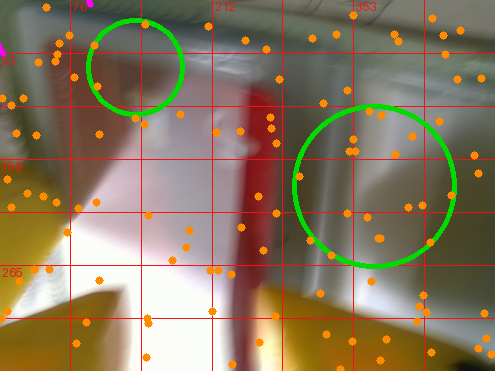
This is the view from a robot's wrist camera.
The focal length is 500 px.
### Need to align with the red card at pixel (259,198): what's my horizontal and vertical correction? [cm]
Right 1.2 centimetres and up 2.4 centimetres.

